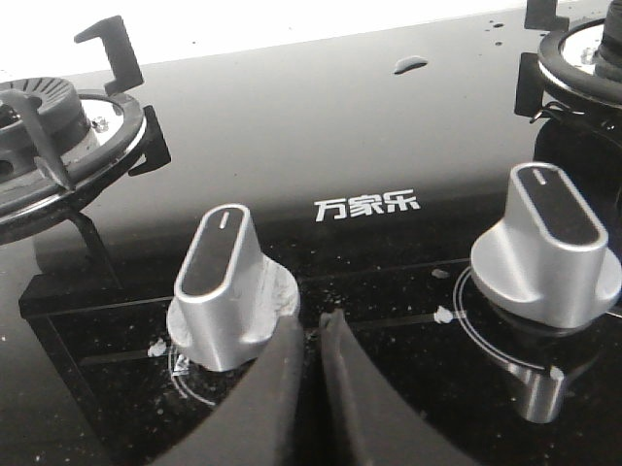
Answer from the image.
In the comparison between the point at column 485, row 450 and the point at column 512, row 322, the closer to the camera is the point at column 485, row 450.
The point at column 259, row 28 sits 52.5 cm from the camera.
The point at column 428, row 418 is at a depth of 13.2 cm.
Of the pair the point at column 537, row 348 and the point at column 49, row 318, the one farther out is the point at column 49, row 318.
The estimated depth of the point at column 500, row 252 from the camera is 14.9 cm.
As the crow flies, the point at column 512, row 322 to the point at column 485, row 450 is 4.5 cm.
